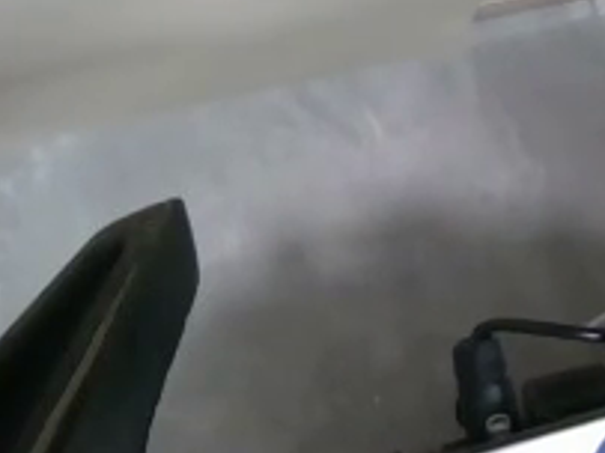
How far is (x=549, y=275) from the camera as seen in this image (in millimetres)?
669

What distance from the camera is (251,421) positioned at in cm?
66.4

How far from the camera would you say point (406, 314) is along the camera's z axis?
668 millimetres

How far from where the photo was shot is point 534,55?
685 mm

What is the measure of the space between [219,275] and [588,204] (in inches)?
10.25

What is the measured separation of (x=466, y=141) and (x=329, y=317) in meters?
0.15

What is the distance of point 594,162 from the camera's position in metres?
0.68

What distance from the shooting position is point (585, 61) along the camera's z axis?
683 millimetres

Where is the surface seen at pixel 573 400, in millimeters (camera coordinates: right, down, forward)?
(129, 83, 448)

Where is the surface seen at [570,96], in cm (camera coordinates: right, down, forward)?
(19.2, -9.3, 68.1)

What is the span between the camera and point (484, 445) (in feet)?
1.41

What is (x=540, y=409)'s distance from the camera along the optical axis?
0.45 m

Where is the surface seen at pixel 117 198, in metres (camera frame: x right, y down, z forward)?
(-0.116, -0.018, 0.678)

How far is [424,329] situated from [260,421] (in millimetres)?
126

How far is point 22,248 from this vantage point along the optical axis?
0.68m
